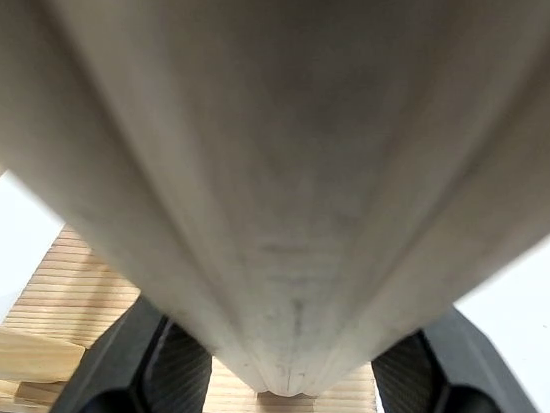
Operator: How far into the scene is point 192,154, counting from the camera? Answer in cm.
Robot: 3.7 centimetres.
Operator: I'd like the distance from the camera to point 422,167. Answer in cm.
Robot: 3.6 centimetres.
Operator: is point 244,343 nearer to camera compared to point 100,93
Yes or no?
Robot: No.
Operator: Give the depth of point 455,290 relative to the camera. Answer in cm.
Robot: 5.0 centimetres.
Operator: What depth would a depth sensor at the camera report for point 410,98? Answer in cm.
Robot: 3.3 centimetres.
Operator: How far into the scene is point 132,101, counting from the camera? Answer in cm.
Robot: 3.5 centimetres.
